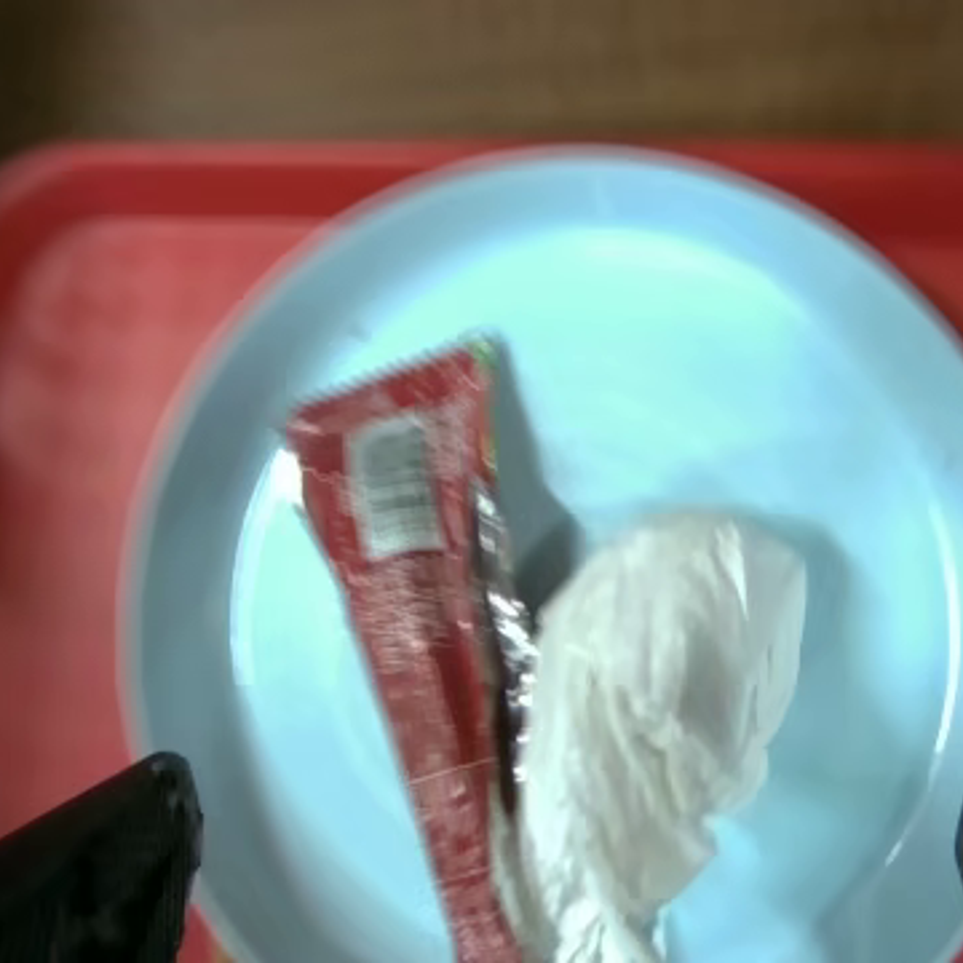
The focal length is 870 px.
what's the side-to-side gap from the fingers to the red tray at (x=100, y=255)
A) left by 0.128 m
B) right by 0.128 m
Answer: A
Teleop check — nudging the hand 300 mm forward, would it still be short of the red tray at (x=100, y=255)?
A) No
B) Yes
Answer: A
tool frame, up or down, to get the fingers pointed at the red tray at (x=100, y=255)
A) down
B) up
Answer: B
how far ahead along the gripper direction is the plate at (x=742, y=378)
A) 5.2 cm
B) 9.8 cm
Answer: B
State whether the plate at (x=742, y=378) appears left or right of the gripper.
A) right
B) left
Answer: A
